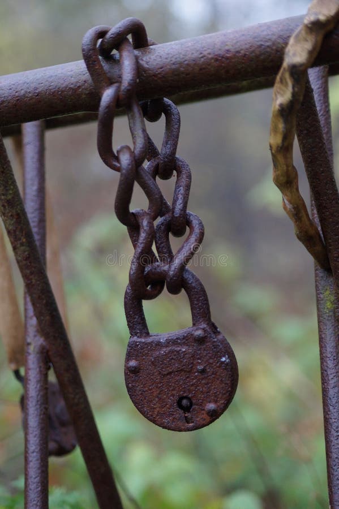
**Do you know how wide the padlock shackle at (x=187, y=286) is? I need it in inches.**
1.8 in

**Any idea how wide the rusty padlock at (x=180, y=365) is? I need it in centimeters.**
6.1 cm

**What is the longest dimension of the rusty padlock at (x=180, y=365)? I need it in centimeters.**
9.0 cm

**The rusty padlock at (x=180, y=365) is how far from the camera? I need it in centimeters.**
43.2 cm

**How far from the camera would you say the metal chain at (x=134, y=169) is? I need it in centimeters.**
39.9 cm

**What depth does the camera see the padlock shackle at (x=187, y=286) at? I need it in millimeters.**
421 mm

